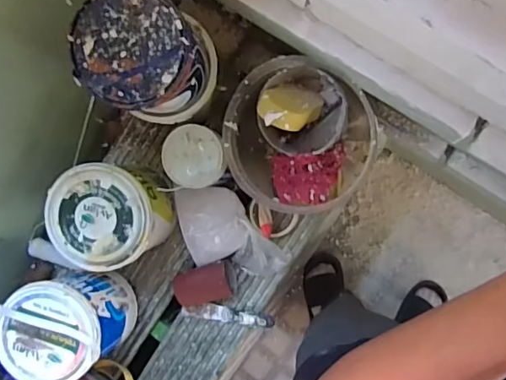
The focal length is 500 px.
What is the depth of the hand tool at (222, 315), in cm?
99.2
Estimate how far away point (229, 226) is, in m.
0.912
